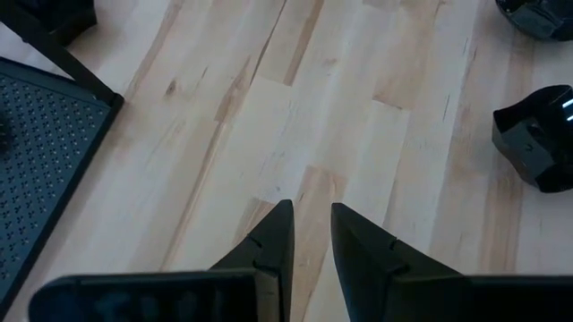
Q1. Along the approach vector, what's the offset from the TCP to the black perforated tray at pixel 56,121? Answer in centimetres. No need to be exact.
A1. 21 cm

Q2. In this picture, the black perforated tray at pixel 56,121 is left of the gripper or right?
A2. left

